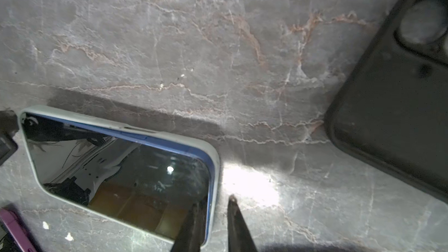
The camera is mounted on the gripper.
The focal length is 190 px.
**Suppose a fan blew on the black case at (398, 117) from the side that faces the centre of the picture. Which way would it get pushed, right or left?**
right

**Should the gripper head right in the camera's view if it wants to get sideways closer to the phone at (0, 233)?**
no

